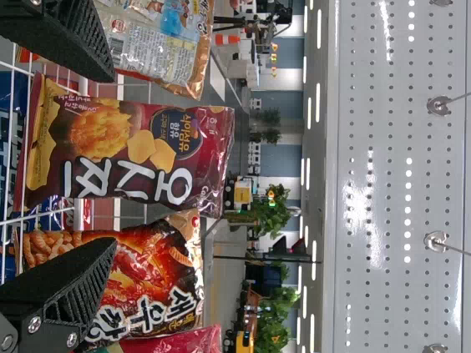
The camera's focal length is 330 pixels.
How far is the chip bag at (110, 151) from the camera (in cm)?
39.8
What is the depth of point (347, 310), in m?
0.427
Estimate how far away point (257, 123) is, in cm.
796.6
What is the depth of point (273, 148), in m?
7.863
